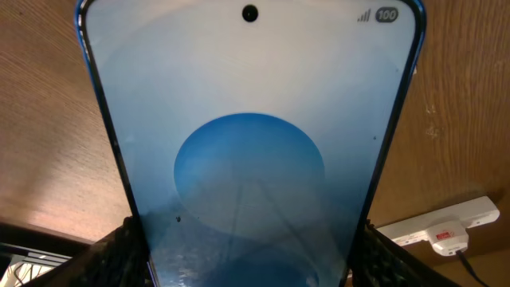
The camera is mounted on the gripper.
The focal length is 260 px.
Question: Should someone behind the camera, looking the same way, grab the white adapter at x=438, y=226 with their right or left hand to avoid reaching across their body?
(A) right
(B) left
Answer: A

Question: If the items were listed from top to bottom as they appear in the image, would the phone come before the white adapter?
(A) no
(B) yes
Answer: B

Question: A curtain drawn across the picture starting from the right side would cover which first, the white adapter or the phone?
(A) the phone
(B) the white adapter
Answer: B

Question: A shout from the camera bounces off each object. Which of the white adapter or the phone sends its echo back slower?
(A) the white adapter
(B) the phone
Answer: A

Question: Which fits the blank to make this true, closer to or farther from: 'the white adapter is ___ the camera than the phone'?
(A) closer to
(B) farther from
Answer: B

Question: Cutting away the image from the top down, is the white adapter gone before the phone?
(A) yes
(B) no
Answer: B

